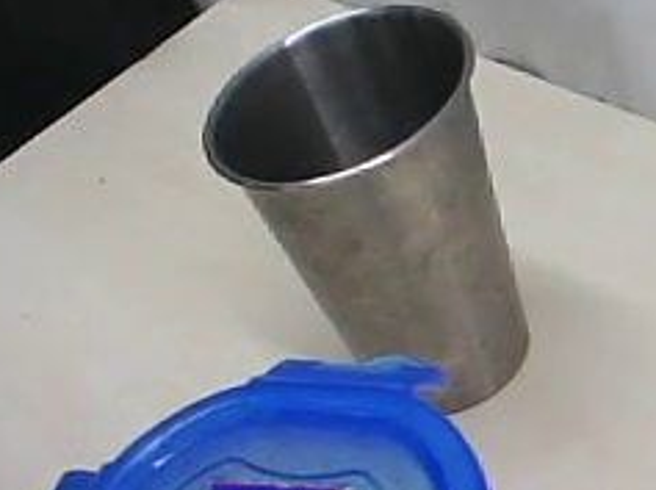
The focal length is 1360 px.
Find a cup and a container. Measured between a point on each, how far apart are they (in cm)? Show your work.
Cup: at (350, 139), depth ≈ 47.7 cm
Container: at (319, 472), depth ≈ 24.1 cm
Gap in the image plane ≈ 9.1 cm
Depth gap = 47.7 − 24.1 = 23.6 cm
Total distance = √(gap in the image plane² + depth gap²) = √(9.1² + 23.6²) = 25.3 cm
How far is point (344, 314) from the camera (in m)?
0.46
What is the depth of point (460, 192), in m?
0.43
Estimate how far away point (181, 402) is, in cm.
54.4
